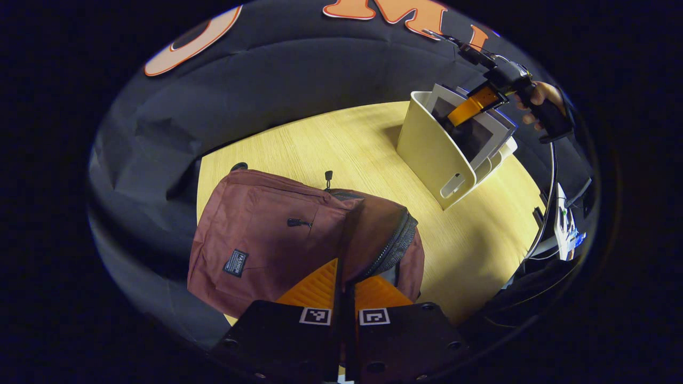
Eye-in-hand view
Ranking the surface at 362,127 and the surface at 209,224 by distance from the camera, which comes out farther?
The surface at 362,127
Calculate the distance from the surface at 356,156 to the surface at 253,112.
Around 306 millimetres
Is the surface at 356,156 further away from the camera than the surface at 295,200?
Yes
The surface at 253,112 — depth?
Around 358 millimetres
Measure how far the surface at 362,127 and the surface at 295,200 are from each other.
Around 345 millimetres
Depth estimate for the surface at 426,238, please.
Around 307 millimetres
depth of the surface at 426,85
Around 455 millimetres
